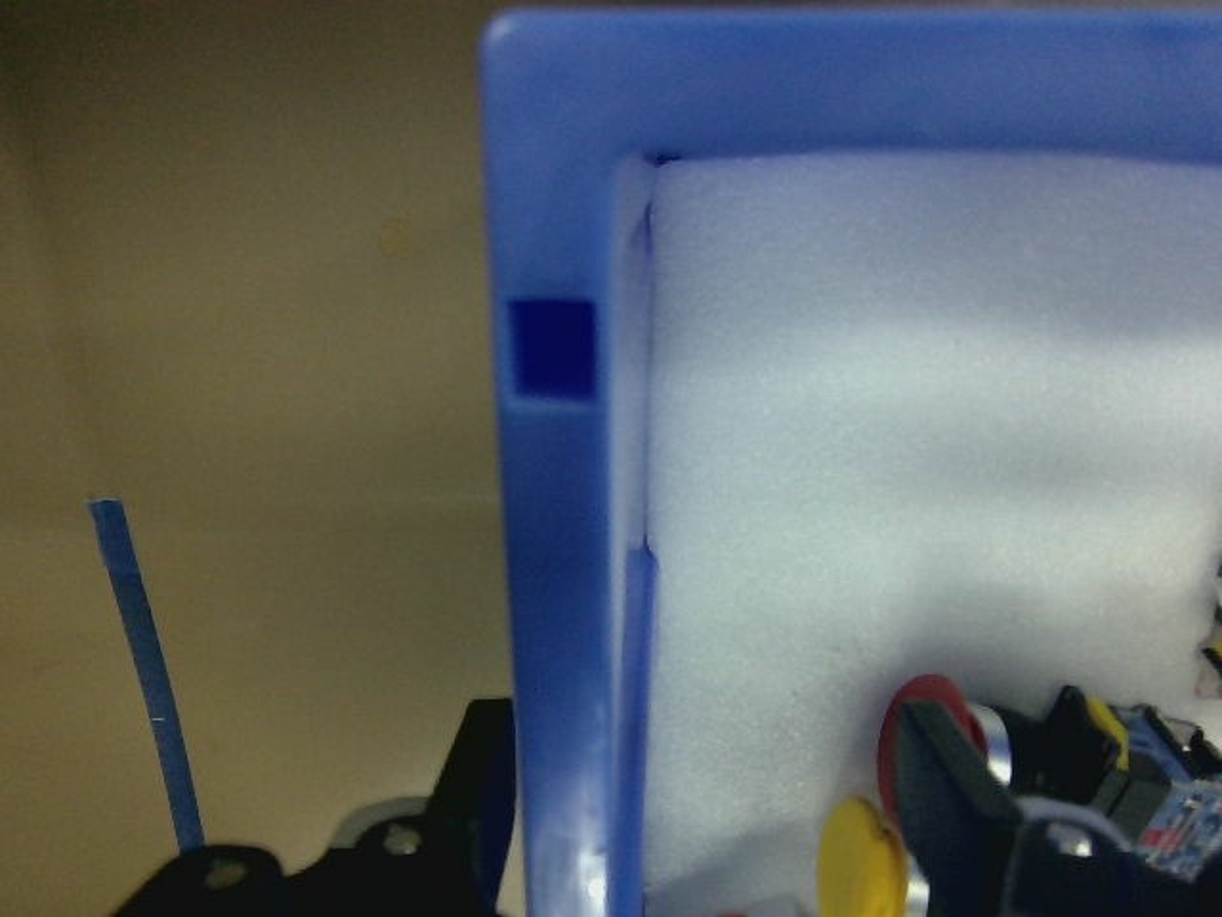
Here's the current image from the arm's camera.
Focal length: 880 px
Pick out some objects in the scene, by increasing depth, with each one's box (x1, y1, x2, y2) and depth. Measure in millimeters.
- blue plastic bin: [483, 11, 1222, 917], 76 mm
- black electronic component: [1092, 772, 1170, 842], 192 mm
- black electronic component: [997, 686, 1121, 804], 200 mm
- red round object: [876, 674, 987, 825], 205 mm
- blue tape strip: [90, 499, 204, 852], 248 mm

